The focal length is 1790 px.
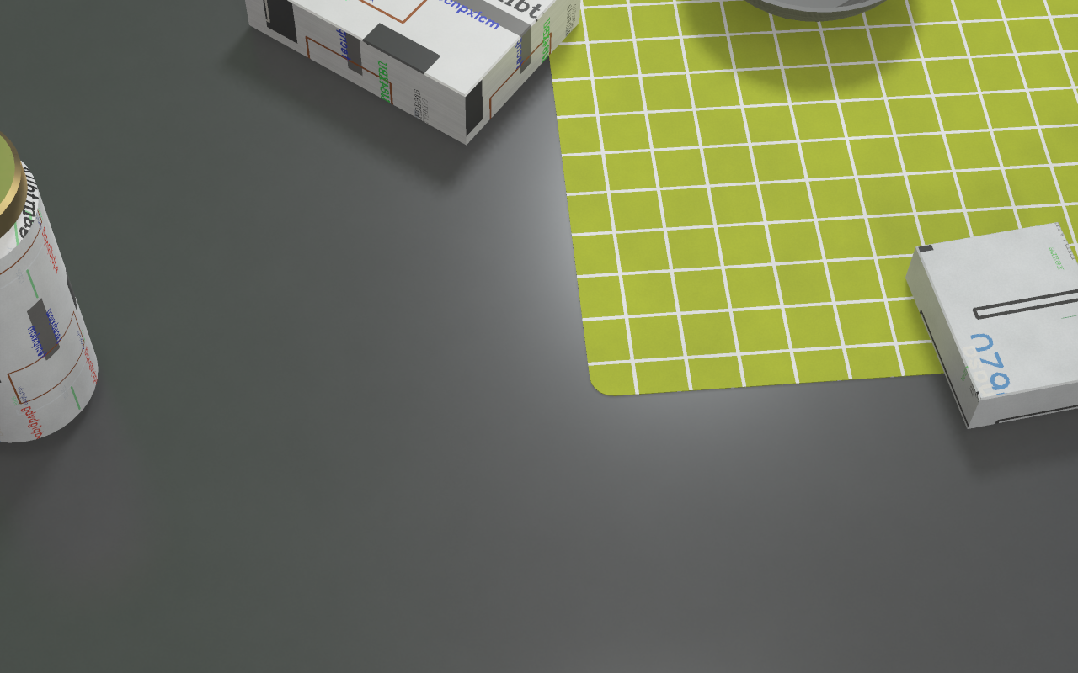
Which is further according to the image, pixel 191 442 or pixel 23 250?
pixel 191 442

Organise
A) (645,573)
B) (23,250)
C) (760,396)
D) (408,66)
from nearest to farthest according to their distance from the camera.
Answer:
(23,250), (645,573), (760,396), (408,66)

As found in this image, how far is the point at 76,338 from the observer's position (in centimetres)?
76.7

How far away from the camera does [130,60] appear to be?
91.7 cm

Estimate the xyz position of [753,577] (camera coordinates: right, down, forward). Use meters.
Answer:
(0.091, 0.103, 0.764)

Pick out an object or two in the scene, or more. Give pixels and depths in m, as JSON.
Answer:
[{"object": "box", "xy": [1002, 320], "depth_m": 0.807}]

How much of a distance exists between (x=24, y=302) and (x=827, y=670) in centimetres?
35.9

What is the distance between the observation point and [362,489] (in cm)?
78.4

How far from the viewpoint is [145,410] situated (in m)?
0.803

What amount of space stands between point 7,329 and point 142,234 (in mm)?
148

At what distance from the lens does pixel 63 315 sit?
0.747 meters

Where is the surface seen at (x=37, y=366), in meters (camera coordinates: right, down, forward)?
(-0.210, 0.012, 0.748)

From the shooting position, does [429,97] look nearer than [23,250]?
No

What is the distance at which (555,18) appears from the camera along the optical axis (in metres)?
0.905

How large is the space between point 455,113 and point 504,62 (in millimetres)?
35

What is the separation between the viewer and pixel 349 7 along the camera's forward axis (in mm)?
888

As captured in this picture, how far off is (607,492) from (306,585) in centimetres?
13.7

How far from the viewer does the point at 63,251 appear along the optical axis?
33.49 inches
